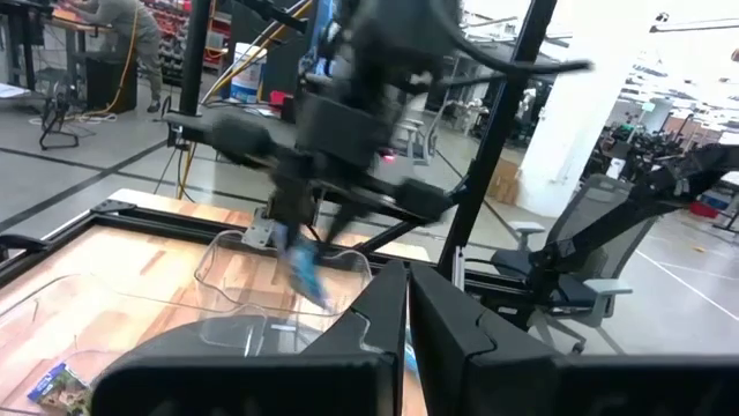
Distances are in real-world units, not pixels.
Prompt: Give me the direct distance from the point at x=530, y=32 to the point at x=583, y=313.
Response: 148.2 centimetres.

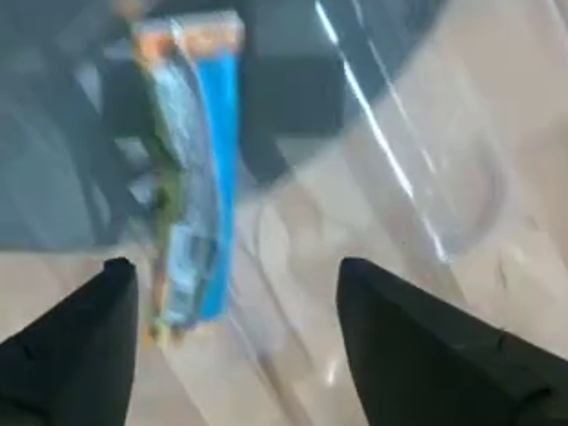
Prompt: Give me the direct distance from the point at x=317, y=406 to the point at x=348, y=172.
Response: 11.3 centimetres.

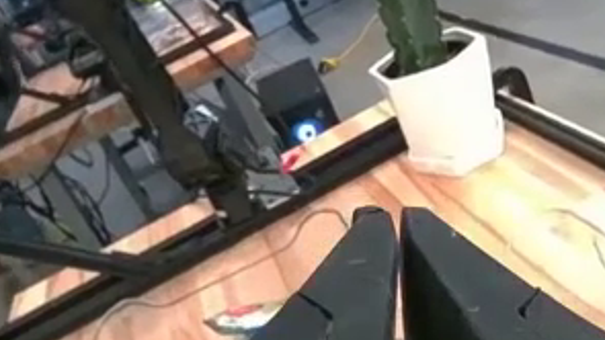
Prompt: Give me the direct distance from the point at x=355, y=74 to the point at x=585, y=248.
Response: 301.4 centimetres.

